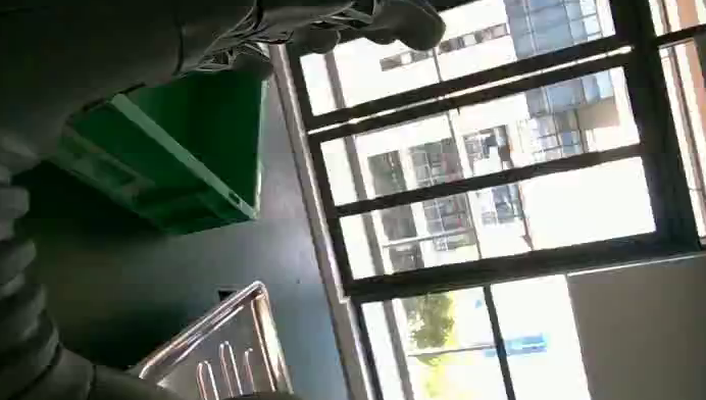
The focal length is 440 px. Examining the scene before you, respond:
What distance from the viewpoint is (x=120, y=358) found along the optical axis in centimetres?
38.7

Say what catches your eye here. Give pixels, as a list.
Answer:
- green box (190, 154)

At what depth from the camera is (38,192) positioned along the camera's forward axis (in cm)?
34.9

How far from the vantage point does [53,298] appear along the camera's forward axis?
33.8cm

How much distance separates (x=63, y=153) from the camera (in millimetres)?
369
